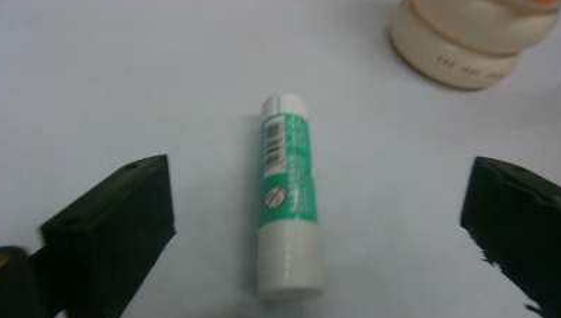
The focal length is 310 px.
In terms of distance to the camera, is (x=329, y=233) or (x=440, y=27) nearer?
(x=329, y=233)

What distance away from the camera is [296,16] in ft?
0.82

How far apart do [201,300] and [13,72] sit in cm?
15.9

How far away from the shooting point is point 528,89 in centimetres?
25.3

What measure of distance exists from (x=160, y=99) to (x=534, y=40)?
0.24 m

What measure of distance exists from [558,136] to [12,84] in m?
0.35

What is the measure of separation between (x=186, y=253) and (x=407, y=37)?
0.682 ft

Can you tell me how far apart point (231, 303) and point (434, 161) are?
0.464 ft

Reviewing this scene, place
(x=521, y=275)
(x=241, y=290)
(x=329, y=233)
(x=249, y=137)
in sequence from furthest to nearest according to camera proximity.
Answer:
(x=249, y=137) > (x=329, y=233) > (x=241, y=290) > (x=521, y=275)

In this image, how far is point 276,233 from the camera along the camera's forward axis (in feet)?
0.40

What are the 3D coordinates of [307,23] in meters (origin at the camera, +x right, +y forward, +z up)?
(0.022, 0.247, 0.109)

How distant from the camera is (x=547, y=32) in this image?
7.70 inches

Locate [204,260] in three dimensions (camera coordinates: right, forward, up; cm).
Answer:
(-3.2, 13.2, -4.3)

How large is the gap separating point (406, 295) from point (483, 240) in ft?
0.23

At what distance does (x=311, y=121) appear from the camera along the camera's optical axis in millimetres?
188

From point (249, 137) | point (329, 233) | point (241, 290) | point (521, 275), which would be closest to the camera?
point (521, 275)

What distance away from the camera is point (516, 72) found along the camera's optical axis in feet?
0.87

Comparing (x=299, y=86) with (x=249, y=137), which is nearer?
(x=249, y=137)

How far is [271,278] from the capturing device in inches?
4.38

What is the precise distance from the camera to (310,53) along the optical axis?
8.87 inches

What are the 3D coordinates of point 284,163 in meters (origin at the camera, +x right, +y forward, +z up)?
(0.002, 0.137, -0.002)

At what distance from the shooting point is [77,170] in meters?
0.14

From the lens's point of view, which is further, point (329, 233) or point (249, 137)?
point (249, 137)
